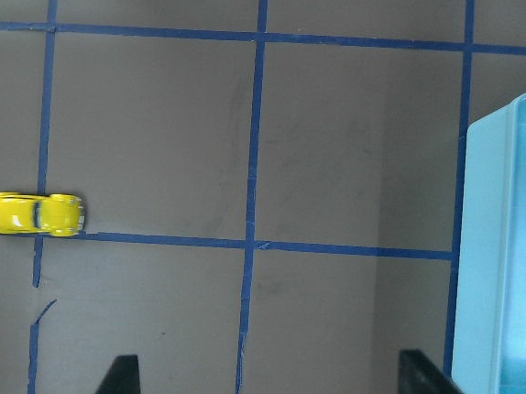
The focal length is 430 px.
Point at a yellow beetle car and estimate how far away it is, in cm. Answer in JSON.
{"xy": [9, 213], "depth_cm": 47.1}
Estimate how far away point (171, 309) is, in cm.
49.5
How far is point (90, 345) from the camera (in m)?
0.498
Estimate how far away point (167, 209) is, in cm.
49.4
